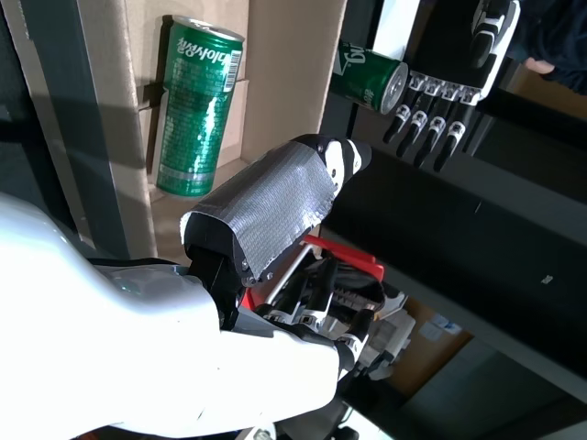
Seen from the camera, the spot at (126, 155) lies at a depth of 0.18 meters.
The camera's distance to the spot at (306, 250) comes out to 1.38 meters.
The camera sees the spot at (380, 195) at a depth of 2.91 meters.
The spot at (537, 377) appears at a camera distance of 3.16 meters.
